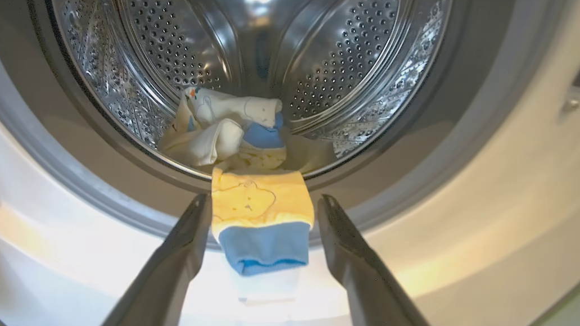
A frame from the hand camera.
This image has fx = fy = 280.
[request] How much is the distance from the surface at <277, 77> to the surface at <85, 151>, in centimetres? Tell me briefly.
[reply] It's about 38.3 centimeters.
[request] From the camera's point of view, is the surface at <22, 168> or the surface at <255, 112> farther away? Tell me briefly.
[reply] The surface at <255, 112>.
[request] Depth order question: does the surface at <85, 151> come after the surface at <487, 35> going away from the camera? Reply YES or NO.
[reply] YES
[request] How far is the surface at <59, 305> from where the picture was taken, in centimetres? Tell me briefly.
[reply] Around 26.3 centimeters.
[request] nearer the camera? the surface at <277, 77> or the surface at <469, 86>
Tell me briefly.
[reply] Closer: the surface at <469, 86>
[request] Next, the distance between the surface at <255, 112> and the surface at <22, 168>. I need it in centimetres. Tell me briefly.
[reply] 23.3 centimeters
